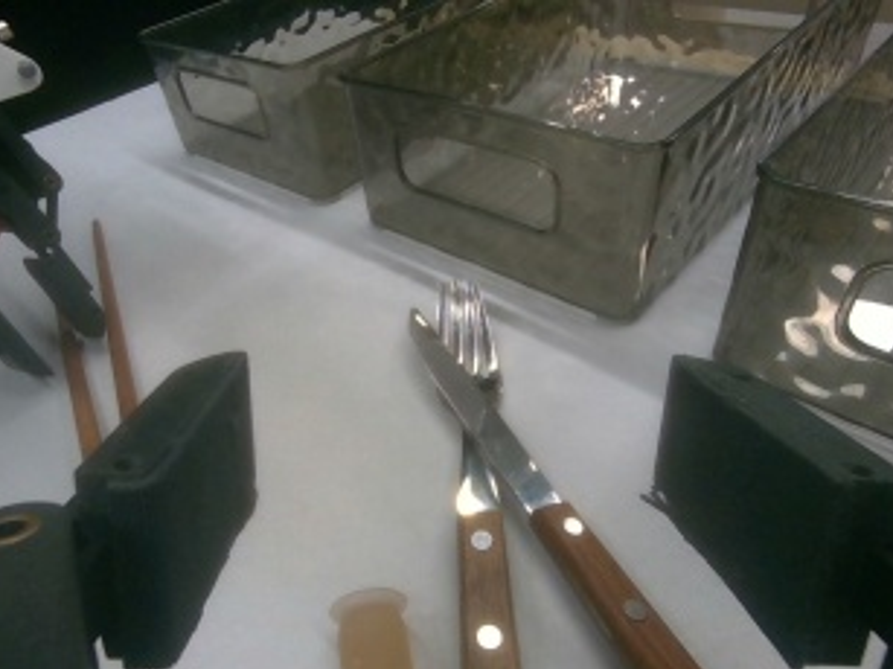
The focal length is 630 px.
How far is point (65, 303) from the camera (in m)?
0.270
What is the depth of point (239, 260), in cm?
32.5
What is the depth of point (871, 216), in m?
0.163
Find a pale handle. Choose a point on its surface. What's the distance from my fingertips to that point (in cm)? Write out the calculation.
Where the fingertips would meet: pixel (447, 386), depth ≈ 11.2 cm
Pale handle: pixel (373, 641), depth ≈ 15.8 cm
Ahead = object depth - fingertip depth = 15.8 - 11.2 = 4.6 cm
Right of the fingertips ≈ -1.5 cm
Down from the fingertips ≈ 6.7 cm
Total distance = √(ahead² + right² + down²) = √(4.6² + (-1.5)² + 6.7²) = 8.3 cm
